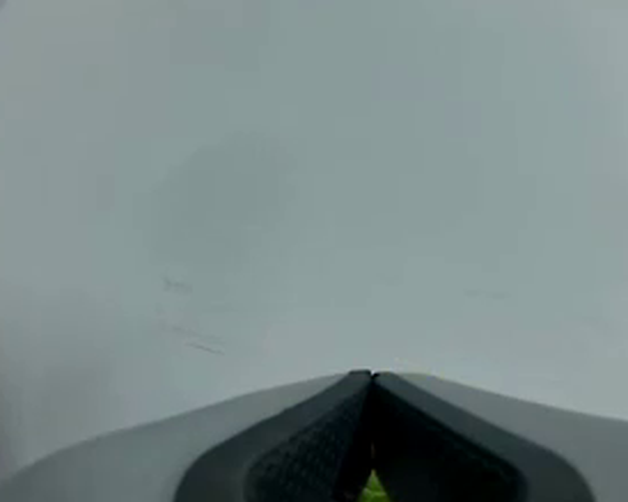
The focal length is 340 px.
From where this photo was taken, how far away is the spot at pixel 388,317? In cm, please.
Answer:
59.7 cm
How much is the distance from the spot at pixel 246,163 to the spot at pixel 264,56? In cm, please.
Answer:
20.8 cm
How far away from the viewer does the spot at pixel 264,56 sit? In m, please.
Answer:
0.585 m
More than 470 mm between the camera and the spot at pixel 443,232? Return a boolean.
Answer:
true
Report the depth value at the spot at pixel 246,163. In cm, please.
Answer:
59.3 cm
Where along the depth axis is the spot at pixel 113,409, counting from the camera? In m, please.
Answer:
0.610 m
